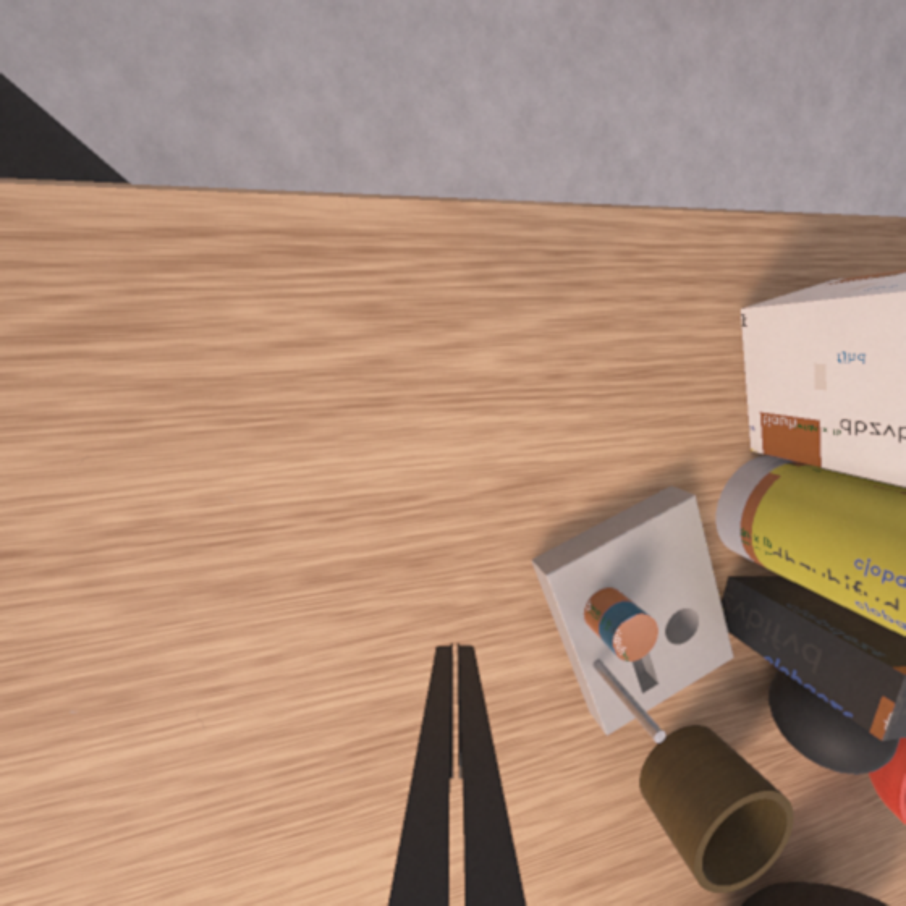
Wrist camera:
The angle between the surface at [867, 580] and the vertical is 0 degrees.
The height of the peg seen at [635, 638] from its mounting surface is 0.02 m.
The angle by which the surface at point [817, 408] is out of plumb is 0 degrees.
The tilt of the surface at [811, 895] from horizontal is 49 degrees.
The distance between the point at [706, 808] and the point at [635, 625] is 0.13 m.
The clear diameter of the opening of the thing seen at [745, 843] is 0.05 m.
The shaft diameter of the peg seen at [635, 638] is 0.02 m.
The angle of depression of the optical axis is 70 degrees.
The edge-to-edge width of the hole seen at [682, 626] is 0.02 m.
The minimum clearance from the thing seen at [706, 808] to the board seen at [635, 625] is 0.05 m.
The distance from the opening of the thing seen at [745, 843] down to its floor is 0.04 m.
